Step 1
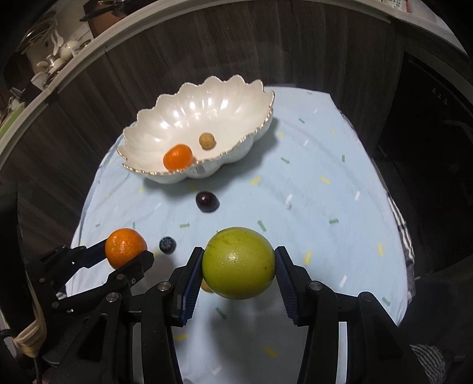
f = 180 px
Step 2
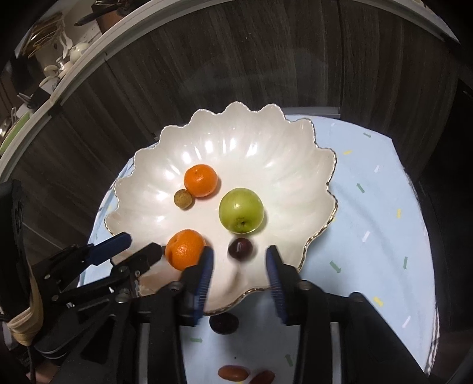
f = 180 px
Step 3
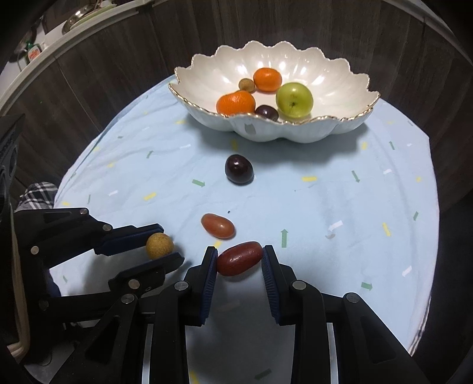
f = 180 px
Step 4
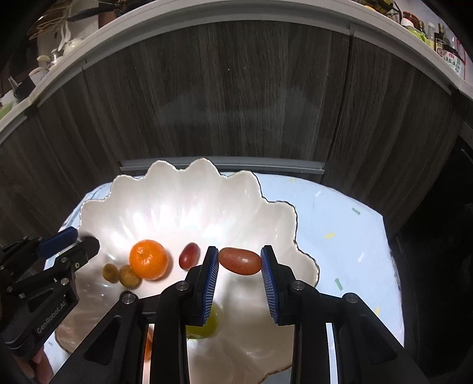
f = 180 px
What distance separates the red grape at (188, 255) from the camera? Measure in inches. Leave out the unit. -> 7.4
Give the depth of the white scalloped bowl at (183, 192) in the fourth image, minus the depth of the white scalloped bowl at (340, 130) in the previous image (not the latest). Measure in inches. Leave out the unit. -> 2.7
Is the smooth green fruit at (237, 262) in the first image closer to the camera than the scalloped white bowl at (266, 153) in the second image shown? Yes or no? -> Yes.
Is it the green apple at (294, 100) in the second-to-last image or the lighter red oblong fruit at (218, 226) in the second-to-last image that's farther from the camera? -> green apple
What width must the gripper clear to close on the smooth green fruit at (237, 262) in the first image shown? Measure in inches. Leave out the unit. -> 1.7
